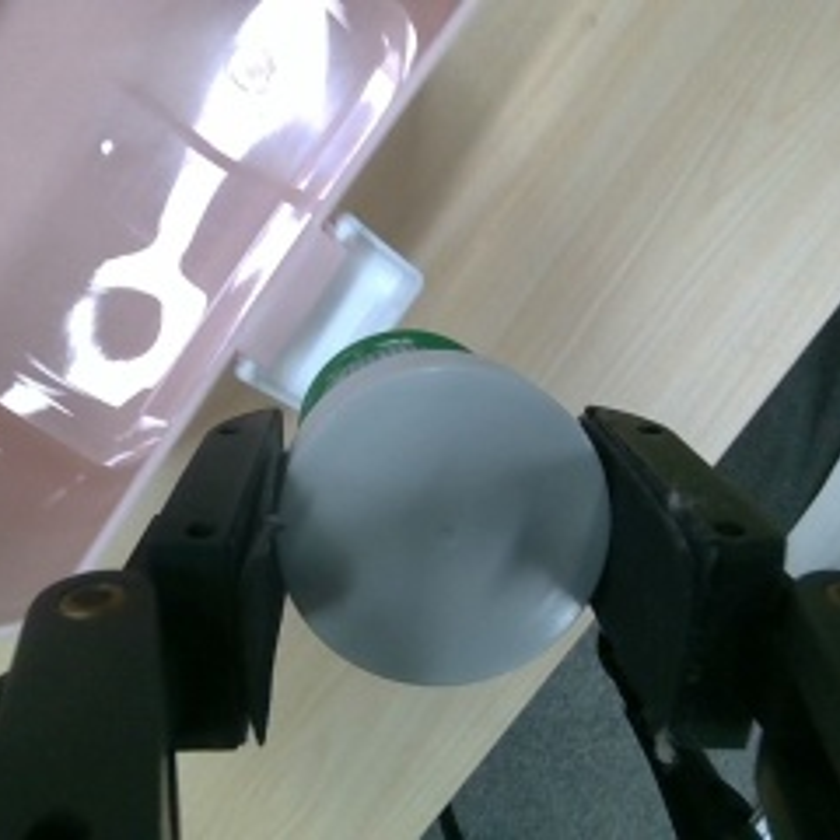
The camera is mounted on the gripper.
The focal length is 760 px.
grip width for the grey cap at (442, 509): 4.0 cm
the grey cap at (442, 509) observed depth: 9.0 cm
